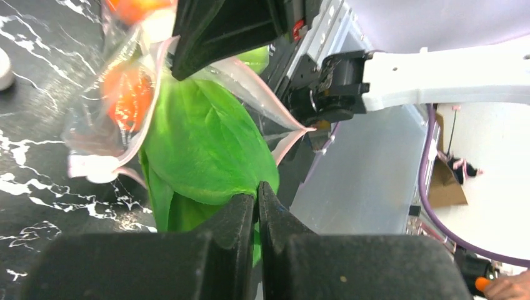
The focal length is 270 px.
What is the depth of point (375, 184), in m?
0.624
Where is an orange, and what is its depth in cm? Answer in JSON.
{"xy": [127, 84], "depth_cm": 18.2}
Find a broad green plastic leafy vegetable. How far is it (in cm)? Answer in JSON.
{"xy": [207, 160], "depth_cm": 14.2}
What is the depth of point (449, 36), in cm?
57.0
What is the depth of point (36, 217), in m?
0.264
